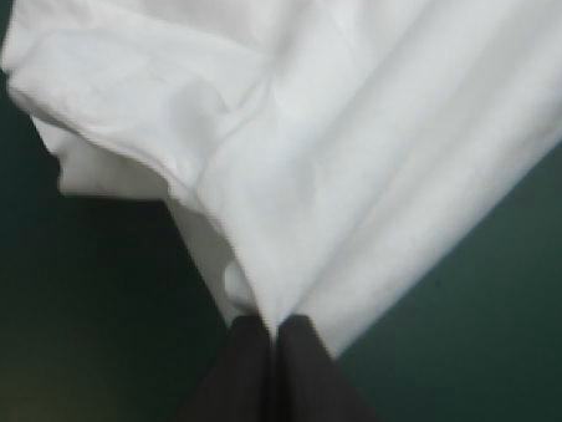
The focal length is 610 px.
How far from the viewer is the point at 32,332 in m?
0.269

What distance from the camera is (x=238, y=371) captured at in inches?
3.69

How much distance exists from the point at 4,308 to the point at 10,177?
57 mm

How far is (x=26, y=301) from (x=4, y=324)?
0.53 inches

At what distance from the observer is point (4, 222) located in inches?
10.55

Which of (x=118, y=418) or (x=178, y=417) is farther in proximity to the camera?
(x=118, y=418)

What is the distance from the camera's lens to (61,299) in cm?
26.9

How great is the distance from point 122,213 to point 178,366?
0.234ft

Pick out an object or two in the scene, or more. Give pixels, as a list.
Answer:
- T-shirt (351, 91)

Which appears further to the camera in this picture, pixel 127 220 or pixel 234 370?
pixel 127 220

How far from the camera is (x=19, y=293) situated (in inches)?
10.57

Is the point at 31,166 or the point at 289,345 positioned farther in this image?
the point at 31,166

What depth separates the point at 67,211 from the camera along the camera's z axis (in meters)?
0.268

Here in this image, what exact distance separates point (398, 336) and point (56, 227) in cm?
15.5

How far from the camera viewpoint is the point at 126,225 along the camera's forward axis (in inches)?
10.63

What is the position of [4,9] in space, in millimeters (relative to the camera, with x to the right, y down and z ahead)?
(-122, -89, 270)

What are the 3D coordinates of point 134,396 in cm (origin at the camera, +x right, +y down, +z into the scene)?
(-6.4, 8.1, 27.1)

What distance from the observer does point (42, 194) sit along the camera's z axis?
0.268 metres
